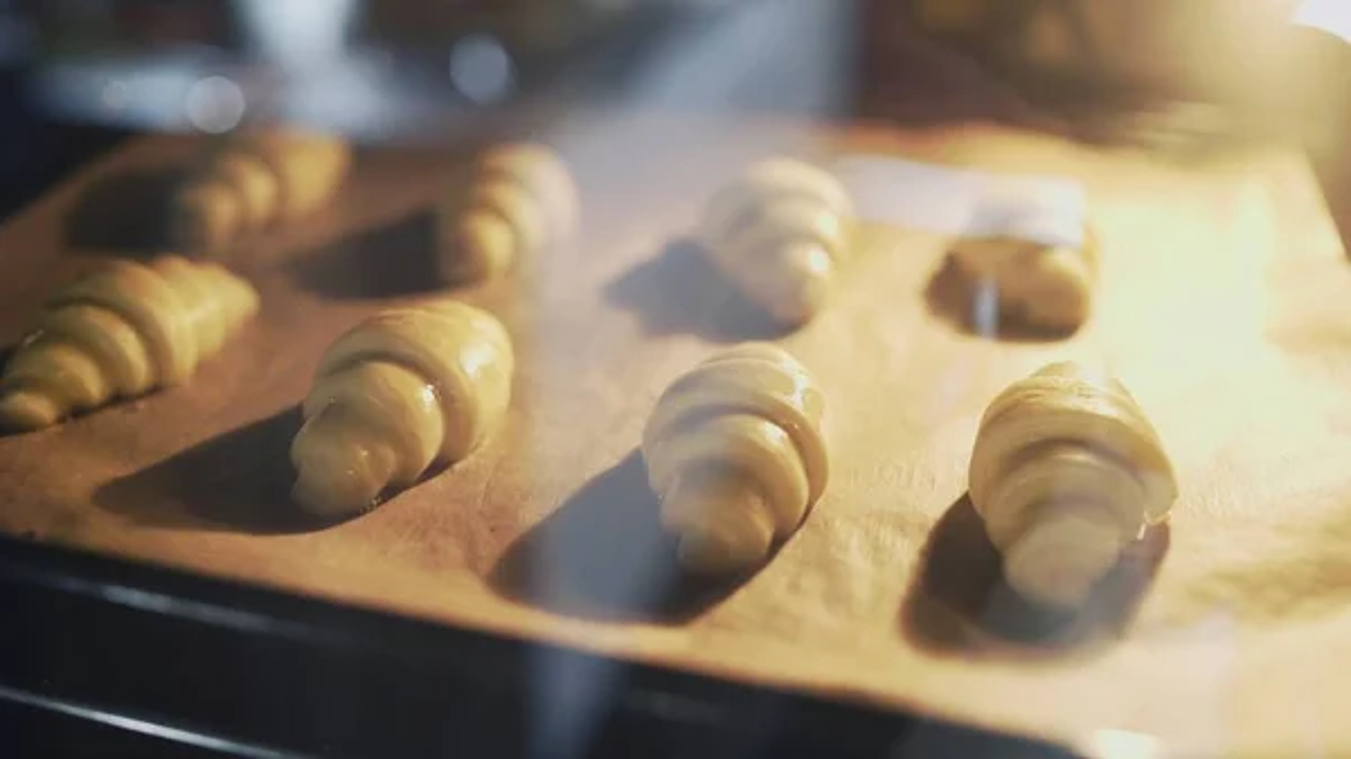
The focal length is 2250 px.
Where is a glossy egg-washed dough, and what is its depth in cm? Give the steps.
Pixel: (1066, 480)
Endpoints: (1054, 604), (1079, 365)
Size in the image = sqrt((1079 - 1054)**2 + (604 - 365)**2) = 240 px
Real size ~ 6.5 cm
Distance from the camera = focal length * real size / size in the image = 2250 * 6.5 / 240 = 60.9 cm
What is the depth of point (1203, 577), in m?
0.615
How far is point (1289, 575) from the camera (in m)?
0.614
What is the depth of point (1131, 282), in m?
0.785
